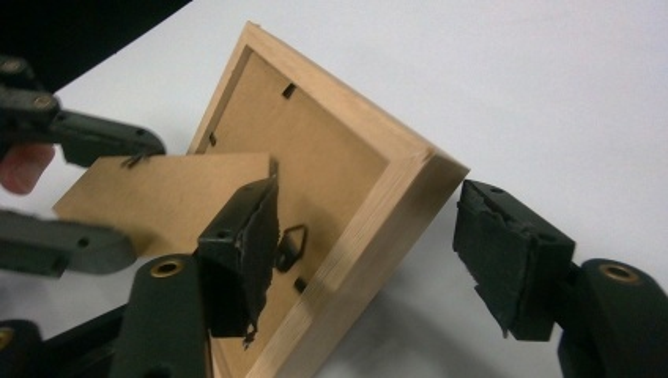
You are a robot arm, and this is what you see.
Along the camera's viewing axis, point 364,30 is 294 mm out.
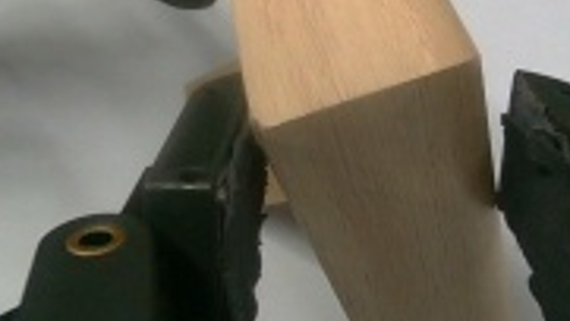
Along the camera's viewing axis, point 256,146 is 89 mm out.
